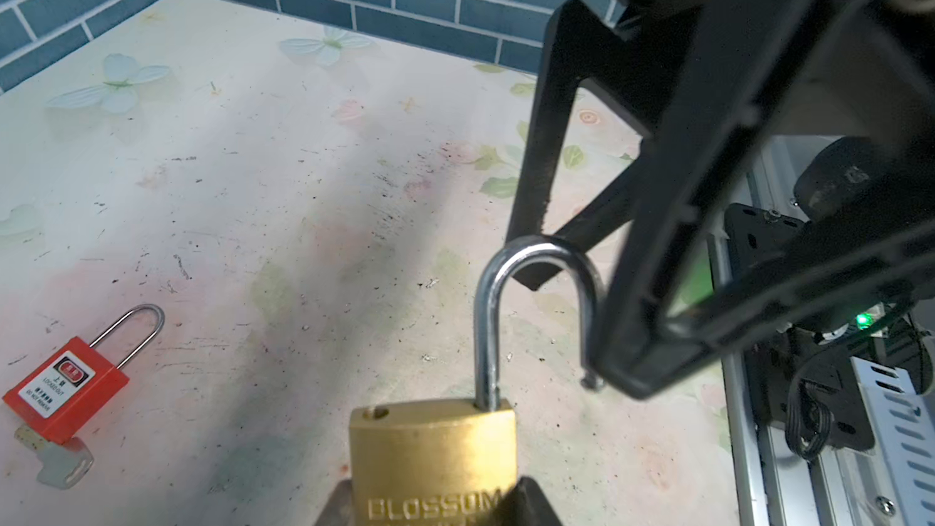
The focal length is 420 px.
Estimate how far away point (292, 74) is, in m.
0.493
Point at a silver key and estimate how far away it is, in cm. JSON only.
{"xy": [67, 460], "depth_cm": 24.5}
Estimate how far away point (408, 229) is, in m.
0.365
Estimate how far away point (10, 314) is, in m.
0.297
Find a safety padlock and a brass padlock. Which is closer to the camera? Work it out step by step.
Safety padlock: at (76, 379), depth ≈ 25.3 cm
Brass padlock: at (431, 452), depth ≈ 8.6 cm
Compare the depths: 8.6 < 25.3
Closer: brass padlock
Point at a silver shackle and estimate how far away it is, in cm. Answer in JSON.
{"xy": [535, 248], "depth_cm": 9.4}
